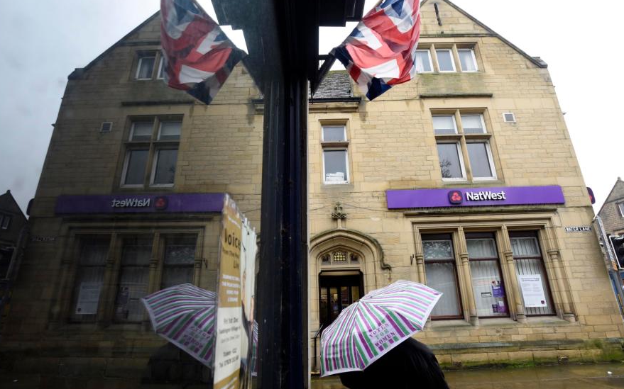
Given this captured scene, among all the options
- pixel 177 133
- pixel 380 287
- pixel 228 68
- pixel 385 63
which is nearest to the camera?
pixel 177 133

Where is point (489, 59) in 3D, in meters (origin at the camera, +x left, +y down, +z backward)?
(-4.87, -3.73, -9.00)

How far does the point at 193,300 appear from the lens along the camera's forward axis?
616mm

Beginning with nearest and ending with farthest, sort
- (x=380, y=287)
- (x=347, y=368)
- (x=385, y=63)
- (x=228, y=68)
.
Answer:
(x=228, y=68), (x=347, y=368), (x=385, y=63), (x=380, y=287)

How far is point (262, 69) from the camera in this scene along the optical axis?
4.96 feet

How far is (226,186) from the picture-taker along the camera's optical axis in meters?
0.87

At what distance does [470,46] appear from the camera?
9.32 meters

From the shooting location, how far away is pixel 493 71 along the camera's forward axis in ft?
29.2

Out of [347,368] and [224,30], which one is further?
[347,368]

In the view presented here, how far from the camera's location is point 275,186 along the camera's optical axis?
1.66 metres

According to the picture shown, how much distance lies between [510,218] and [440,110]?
10.4 ft

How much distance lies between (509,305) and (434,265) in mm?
1743

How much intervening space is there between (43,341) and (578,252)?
31.0 ft

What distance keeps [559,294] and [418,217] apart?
341 centimetres

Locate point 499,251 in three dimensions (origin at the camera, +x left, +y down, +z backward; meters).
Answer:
(-4.31, 1.32, -7.56)

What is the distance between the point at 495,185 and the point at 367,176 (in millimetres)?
3053

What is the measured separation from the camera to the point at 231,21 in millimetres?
1053

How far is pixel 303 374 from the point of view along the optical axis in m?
1.74

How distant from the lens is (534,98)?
8622 mm

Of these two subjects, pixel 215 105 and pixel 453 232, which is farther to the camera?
pixel 453 232

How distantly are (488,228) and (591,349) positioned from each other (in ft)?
10.0

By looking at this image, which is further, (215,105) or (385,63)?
(385,63)

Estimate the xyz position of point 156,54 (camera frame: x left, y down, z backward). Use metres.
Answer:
(0.27, -0.24, -0.55)
